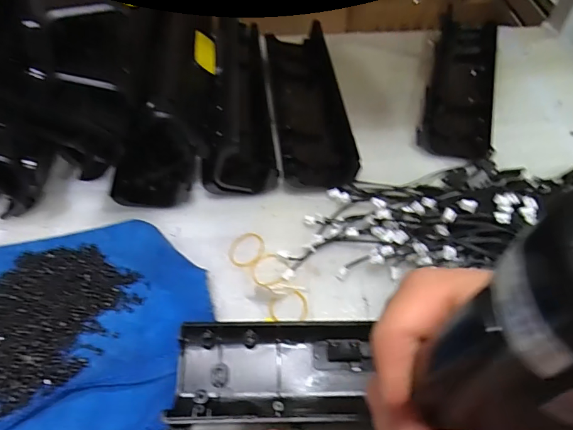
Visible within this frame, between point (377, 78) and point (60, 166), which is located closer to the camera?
point (60, 166)

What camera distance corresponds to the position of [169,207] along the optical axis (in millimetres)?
391

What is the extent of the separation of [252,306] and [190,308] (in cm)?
4.7

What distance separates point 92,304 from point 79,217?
0.330 feet

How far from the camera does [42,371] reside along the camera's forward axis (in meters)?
0.29

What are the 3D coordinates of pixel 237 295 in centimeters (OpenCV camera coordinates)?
(-3.8, 6.4, 33.9)

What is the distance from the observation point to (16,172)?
1.072 ft

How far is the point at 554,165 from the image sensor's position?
16.38 inches

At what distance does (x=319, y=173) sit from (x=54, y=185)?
25.2 centimetres

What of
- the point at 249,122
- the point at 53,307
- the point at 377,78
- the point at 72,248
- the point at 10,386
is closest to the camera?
the point at 10,386

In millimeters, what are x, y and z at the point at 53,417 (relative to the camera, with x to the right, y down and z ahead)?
(-154, 133, 283)

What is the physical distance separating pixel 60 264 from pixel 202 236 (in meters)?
0.11

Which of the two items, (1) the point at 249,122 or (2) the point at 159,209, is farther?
(1) the point at 249,122

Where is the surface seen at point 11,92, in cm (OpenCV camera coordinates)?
(-20.1, -9.0, 31.4)

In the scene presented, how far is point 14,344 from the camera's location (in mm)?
300

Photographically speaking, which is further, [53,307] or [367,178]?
[367,178]

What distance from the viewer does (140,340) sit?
1.026 feet

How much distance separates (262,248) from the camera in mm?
360

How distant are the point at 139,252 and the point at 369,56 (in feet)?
1.25

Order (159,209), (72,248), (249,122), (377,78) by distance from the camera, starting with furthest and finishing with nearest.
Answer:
(377,78) > (249,122) > (159,209) > (72,248)

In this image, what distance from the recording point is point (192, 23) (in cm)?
43.9

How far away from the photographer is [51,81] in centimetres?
29.6

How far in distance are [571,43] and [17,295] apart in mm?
658
